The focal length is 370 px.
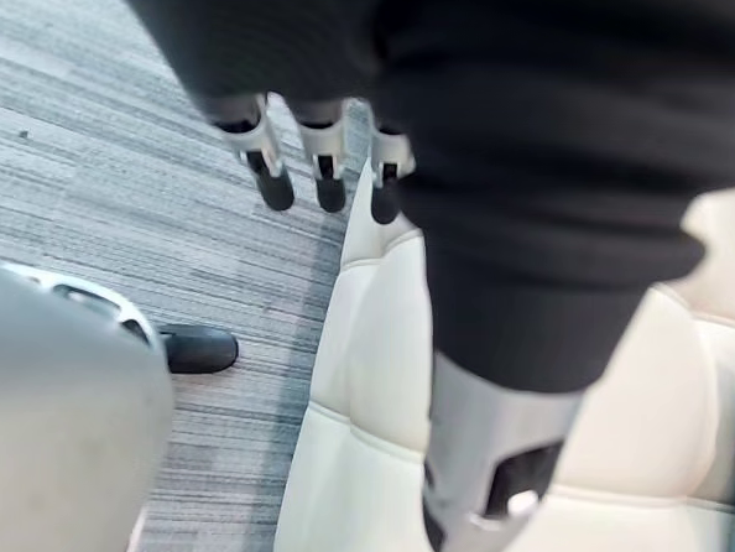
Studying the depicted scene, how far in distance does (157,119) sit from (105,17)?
0.559 ft

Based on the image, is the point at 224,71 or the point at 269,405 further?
the point at 269,405

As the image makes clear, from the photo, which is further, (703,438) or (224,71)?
(703,438)

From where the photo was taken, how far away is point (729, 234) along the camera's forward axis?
1.428ft

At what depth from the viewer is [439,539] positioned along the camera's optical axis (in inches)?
3.17

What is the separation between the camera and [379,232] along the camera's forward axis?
0.403 m

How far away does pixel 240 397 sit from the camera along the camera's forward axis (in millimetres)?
558

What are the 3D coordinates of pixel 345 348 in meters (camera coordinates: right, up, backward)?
(-0.023, -0.079, -0.404)

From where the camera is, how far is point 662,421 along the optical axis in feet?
1.075

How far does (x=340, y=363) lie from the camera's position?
40.9 centimetres

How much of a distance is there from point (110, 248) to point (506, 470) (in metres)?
0.605

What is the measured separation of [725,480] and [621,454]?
6.37 inches

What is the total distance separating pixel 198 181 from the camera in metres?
0.590

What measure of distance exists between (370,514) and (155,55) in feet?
2.290

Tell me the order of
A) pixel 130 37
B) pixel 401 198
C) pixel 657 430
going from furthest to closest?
pixel 130 37, pixel 657 430, pixel 401 198

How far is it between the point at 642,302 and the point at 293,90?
2.82 inches

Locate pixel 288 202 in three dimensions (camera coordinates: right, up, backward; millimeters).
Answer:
(-39, 36, -187)

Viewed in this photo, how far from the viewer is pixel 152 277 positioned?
21.43 inches

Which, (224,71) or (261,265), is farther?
(261,265)

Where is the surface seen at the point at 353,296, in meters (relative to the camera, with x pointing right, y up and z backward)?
(-0.016, -0.024, -0.427)

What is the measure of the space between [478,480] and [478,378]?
0.073ft

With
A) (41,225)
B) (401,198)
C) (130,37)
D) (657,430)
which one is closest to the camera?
(401,198)

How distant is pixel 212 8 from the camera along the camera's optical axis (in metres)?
0.056
